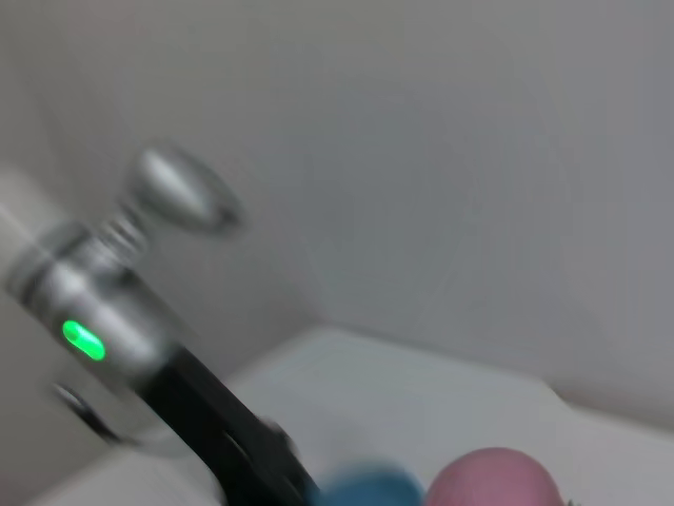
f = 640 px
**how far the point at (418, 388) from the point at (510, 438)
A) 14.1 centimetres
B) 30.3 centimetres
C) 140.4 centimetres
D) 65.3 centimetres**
A

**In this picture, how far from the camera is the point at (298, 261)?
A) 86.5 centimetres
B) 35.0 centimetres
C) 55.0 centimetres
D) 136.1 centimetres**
A

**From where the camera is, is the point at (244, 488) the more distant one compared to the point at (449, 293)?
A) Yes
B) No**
B

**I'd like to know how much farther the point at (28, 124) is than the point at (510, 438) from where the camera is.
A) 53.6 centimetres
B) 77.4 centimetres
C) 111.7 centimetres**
B

